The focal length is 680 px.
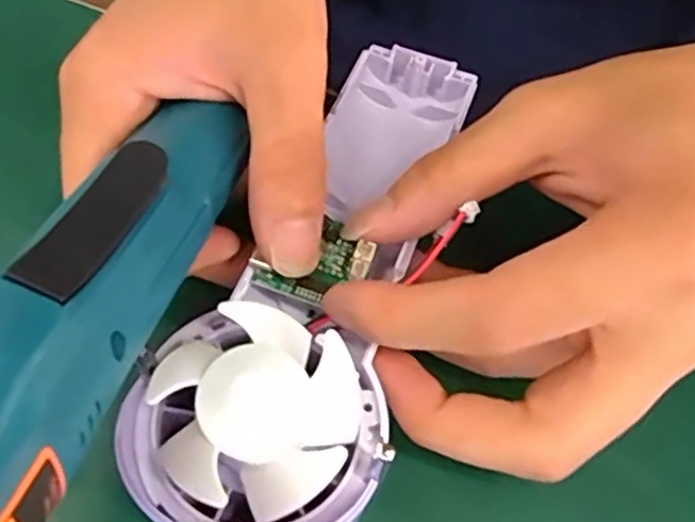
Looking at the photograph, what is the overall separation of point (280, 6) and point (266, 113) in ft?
0.103

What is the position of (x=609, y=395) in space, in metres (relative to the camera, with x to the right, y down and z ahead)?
(0.060, 0.031, 0.168)

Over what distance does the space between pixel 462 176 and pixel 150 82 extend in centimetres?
9.0

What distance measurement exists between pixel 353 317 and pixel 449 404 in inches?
1.27

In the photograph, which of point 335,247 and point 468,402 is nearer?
point 468,402

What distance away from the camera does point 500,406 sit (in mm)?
174

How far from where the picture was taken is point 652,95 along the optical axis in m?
0.183

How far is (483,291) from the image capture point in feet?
0.518

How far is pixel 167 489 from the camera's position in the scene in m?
0.161

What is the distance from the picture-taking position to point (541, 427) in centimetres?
16.7

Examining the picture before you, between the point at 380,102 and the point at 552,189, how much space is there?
0.266 feet

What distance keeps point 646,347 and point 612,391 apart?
1.3 centimetres

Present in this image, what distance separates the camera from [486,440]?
17.0 centimetres

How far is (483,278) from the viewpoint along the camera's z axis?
15.9 cm

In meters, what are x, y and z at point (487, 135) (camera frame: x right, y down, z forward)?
(0.038, -0.035, 0.188)

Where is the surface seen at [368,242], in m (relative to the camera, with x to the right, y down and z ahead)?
(0.005, -0.006, 0.194)

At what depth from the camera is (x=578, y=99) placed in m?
0.184

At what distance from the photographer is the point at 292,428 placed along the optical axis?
0.509 ft

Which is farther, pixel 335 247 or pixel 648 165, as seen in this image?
pixel 335 247

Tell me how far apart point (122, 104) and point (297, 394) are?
3.54 inches
